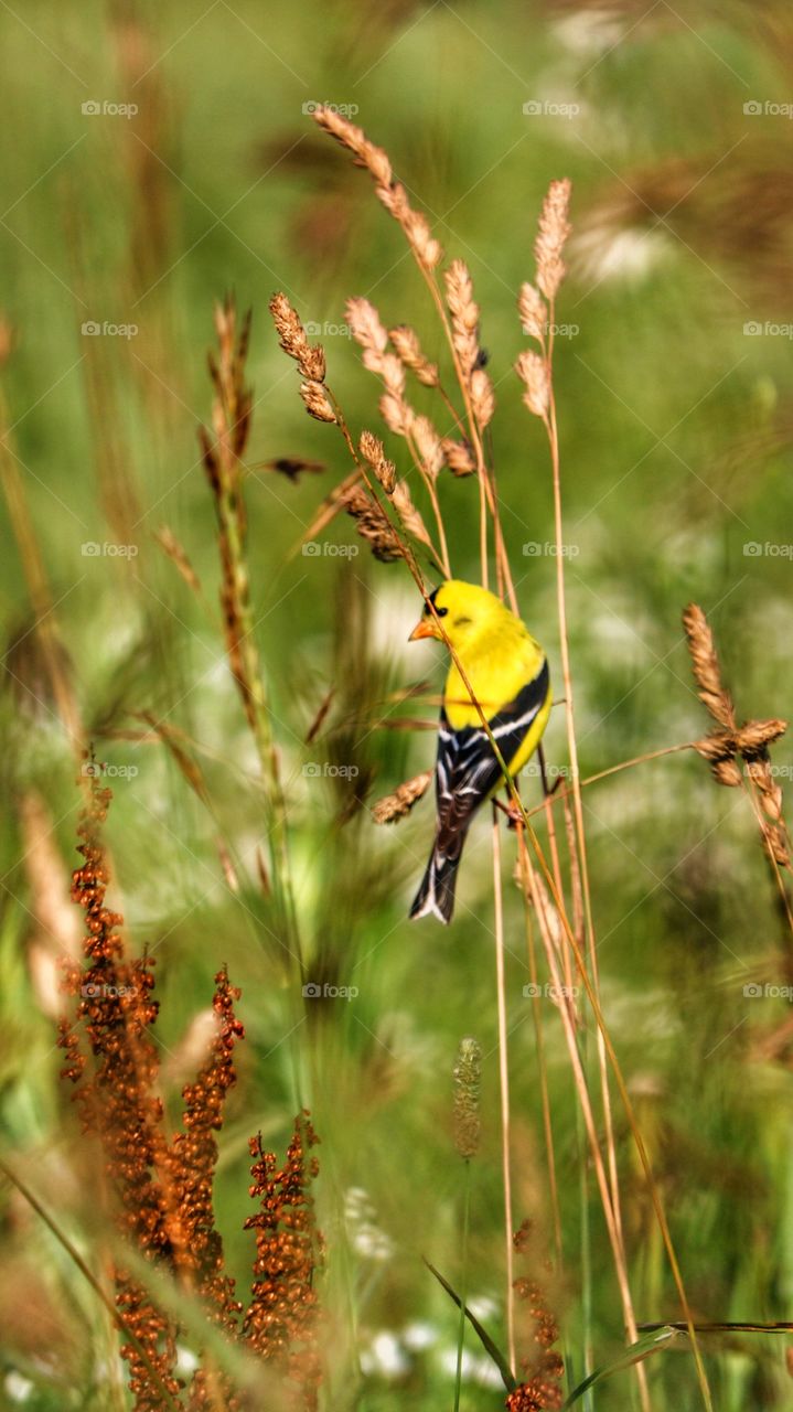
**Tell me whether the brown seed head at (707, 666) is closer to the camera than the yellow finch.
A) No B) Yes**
B) Yes

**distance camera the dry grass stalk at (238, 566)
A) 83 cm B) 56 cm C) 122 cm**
B) 56 cm

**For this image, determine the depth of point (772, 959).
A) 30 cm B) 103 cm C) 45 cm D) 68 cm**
D) 68 cm

